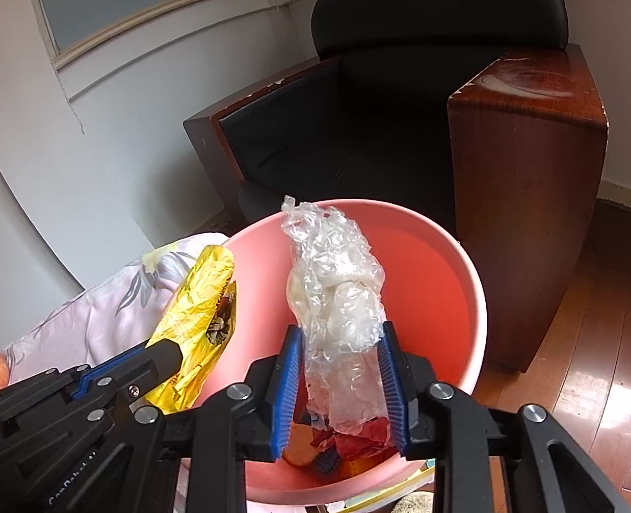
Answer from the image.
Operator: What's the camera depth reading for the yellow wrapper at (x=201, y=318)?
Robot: Somewhere near 159 millimetres.
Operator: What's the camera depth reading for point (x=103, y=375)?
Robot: Somewhere near 104 millimetres.
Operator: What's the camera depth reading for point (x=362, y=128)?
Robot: Somewhere near 779 millimetres.
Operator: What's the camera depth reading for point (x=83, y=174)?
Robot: Somewhere near 697 millimetres.
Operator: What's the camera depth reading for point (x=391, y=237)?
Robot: Somewhere near 239 millimetres.
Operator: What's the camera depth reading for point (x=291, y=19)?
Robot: Somewhere near 1161 millimetres.
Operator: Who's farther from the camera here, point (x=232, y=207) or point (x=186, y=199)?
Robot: Point (x=186, y=199) is more distant.
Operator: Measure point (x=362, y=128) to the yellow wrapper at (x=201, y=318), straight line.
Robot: About 745 millimetres apart.
